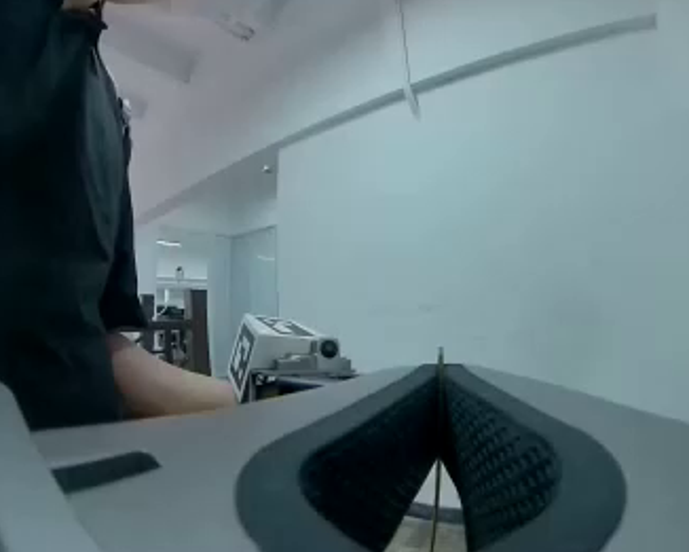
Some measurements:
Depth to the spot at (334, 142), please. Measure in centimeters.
~178.2 centimeters
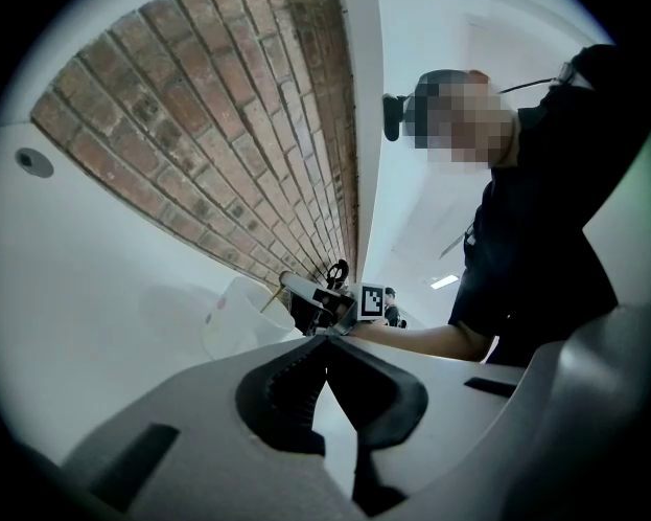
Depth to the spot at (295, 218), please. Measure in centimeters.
~61.7 centimeters
